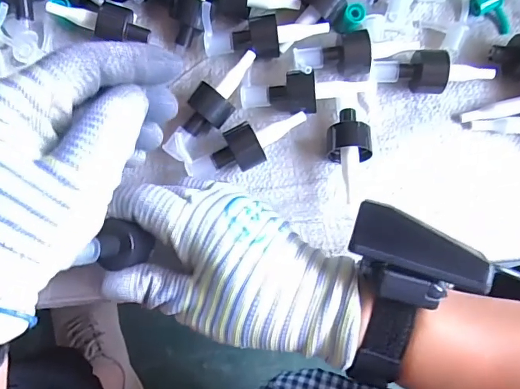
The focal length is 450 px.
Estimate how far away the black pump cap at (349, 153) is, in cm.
31.5
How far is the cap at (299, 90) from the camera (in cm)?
31.6
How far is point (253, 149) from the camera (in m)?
0.301
